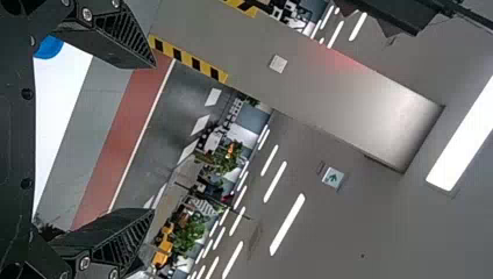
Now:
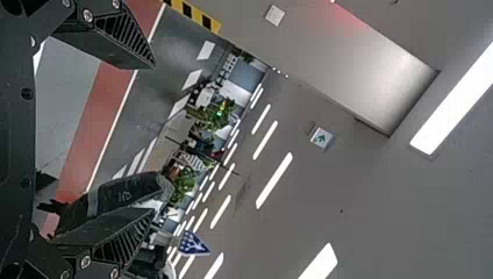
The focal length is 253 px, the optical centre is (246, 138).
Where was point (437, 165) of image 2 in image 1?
[459, 202]
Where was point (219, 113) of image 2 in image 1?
[227, 156]
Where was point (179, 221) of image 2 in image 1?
[189, 272]
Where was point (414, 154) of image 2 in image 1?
[432, 190]
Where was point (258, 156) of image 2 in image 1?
[269, 198]
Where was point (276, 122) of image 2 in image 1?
[285, 163]
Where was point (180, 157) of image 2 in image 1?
[189, 202]
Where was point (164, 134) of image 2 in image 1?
[173, 180]
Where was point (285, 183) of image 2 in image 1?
[299, 226]
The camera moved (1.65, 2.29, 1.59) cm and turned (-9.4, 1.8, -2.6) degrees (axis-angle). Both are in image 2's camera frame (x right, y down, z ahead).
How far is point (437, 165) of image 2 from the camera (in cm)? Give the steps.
Same point in image 1: (459, 202)
Lens distortion: small
With the camera's turn undone = (459, 202) rotated by (9.4, -1.8, 2.6) degrees = (438, 167)
Parallax in y = 167 - 165 = 2 px, too small to triangulate
Depth by eye ≈ 178.3 cm
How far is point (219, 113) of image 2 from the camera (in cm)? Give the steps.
Same point in image 1: (227, 156)
Lens distortion: small
With the camera's turn undone = (227, 156) rotated by (9.4, -1.8, 2.6) degrees = (219, 113)
Parallax in x = 219 - 219 = 0 px, too small to triangulate
Depth by eye ≈ 962.0 cm
